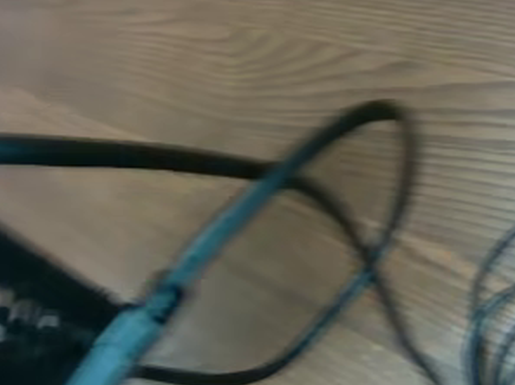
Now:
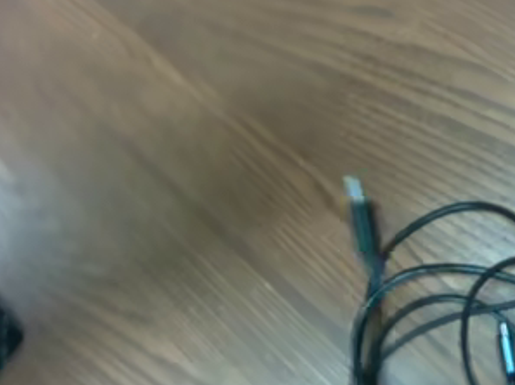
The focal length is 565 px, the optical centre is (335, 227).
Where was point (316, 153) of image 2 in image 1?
[382, 211]
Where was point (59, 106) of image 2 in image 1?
[148, 239]
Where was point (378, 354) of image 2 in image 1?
[499, 383]
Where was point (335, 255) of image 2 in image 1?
[430, 300]
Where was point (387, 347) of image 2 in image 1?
[507, 374]
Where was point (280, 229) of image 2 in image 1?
[371, 291]
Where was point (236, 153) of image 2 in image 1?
[311, 233]
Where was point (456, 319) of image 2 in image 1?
out of view
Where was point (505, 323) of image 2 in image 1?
out of view
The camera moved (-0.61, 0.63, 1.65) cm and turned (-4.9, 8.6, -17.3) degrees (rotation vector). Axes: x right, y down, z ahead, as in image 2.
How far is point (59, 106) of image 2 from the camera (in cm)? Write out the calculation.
In image 1: (148, 239)
Lens distortion: small
Without the rotation = (148, 239) rotated by (4.9, -8.6, 17.3) degrees = (61, 117)
Disparity in y = 117 - 106 = 11 px
Pixels from centre = 117 - 227 = -110 px
Depth = (focal length * move down - pixels from centre * move ahead) / disparity = (565 * 0.63 - (-110) * 1.65) / 11 = (355.95 - (-181.5)) / 11 = 537.45 / 11 = 48.9 cm
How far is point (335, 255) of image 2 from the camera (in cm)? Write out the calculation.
In image 1: (430, 300)
Lens distortion: small
Without the rotation = (430, 300) rotated by (4.9, -8.6, 17.3) degrees = (327, 263)
Disparity in x = 327 - 335 = -8 px, too small to triangulate
Depth by eye: about 37.9 cm
